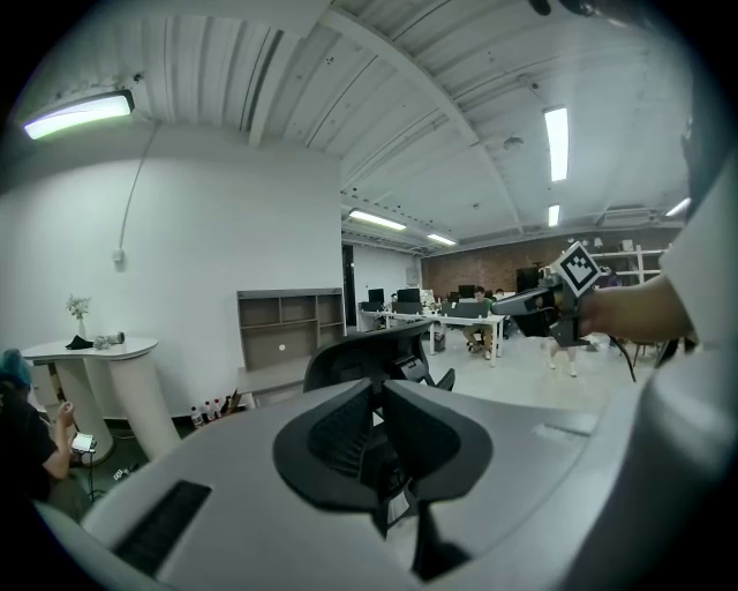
the point at [277, 260] distance from lens = 4.7 ft
the desk near [283, 334] compared to the point at [414, 278], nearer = The desk near [283, 334]
the point at [474, 369] depth from viewpoint = 7.8 ft
estimated depth of the point at [223, 292] = 3.7 ft
depth to the point at [367, 191] = 8.8 ft
the point at [255, 323] vs the point at [496, 266] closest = The point at [255, 323]
